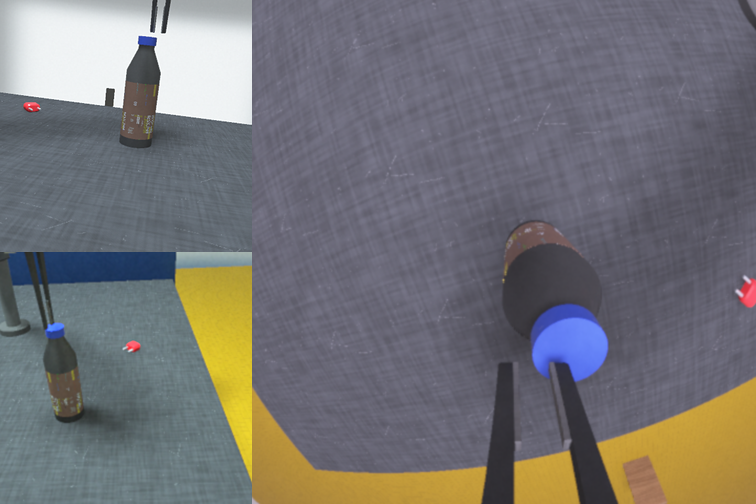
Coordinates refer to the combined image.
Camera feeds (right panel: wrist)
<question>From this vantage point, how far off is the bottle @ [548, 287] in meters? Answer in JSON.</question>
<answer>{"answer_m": 0.136}</answer>
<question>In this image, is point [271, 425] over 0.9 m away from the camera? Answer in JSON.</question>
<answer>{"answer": true}</answer>
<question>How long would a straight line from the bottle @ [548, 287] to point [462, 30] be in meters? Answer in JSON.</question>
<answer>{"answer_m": 0.258}</answer>
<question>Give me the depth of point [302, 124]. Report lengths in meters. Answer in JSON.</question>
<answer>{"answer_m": 0.256}</answer>
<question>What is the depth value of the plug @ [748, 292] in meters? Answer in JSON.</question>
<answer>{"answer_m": 0.273}</answer>
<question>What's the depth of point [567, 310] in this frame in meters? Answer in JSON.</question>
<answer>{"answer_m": 0.114}</answer>
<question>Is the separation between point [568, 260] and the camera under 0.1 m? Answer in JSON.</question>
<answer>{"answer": false}</answer>
